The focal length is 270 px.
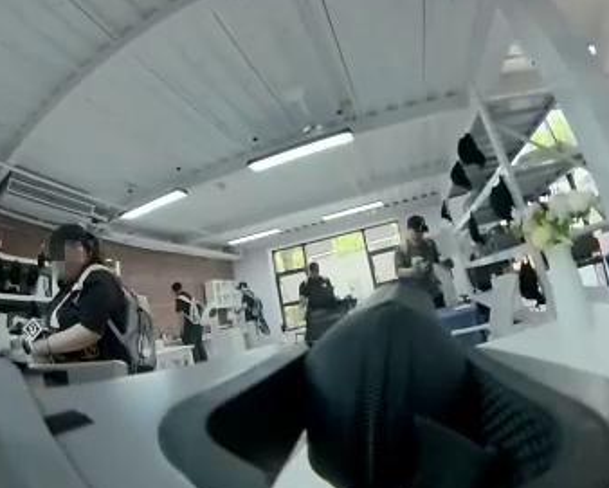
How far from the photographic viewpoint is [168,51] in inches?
72.58

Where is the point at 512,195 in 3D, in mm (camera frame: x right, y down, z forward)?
(987, -222, 1029)

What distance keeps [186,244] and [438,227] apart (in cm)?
511.6

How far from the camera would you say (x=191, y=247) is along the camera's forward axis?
5514 mm

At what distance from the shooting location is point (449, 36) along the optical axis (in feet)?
5.666

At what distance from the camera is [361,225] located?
5447 mm

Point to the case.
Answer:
[370,413]

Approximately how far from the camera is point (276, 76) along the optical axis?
2.233m

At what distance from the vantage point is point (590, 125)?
728 mm

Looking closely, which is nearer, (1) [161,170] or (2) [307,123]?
(2) [307,123]

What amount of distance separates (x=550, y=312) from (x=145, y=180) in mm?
4519

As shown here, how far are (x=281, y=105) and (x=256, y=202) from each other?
8.348 feet

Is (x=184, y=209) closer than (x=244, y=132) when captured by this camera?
No

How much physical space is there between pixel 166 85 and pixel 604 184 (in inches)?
127.08

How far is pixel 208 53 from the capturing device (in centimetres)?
191.5

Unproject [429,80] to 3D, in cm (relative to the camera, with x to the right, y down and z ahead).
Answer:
(121.7, -171.9, 228.5)

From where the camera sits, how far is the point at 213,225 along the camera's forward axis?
216.29 inches

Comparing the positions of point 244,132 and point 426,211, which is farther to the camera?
point 426,211
